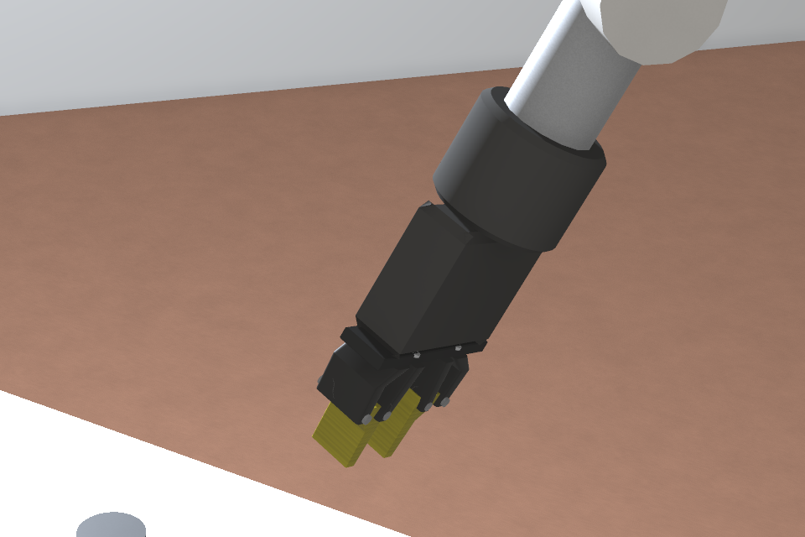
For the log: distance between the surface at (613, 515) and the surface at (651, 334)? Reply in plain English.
Best guess: 54.7 cm.

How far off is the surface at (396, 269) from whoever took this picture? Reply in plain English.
It's about 80.8 cm away.

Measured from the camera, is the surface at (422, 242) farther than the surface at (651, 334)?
Nope

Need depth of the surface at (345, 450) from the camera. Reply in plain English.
Close to 84.8 cm.

